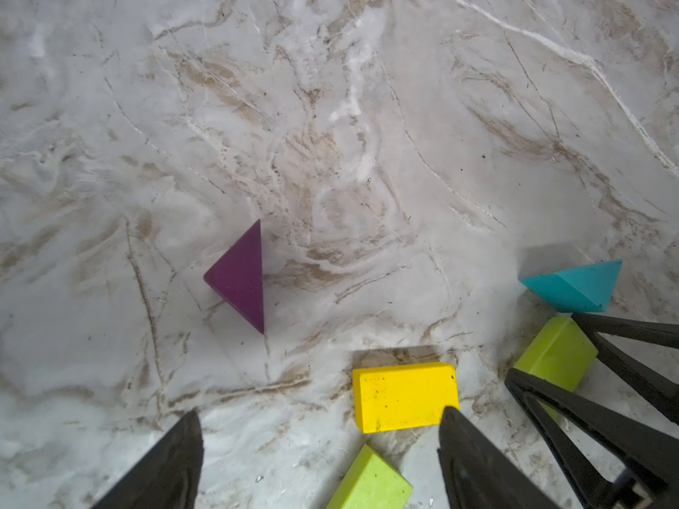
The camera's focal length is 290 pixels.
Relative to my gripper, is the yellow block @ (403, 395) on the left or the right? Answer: Right.
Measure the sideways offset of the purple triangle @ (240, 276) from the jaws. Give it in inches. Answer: Left by 1.6 inches.
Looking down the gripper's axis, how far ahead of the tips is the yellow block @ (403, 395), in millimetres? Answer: 54 millimetres.
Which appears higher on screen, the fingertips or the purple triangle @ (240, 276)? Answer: The purple triangle @ (240, 276).
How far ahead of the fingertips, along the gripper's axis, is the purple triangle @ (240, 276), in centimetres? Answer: 6.7 centimetres.
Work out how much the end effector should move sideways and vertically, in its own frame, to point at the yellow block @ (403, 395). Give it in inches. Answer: Right by 1.9 inches and down by 2.1 inches.
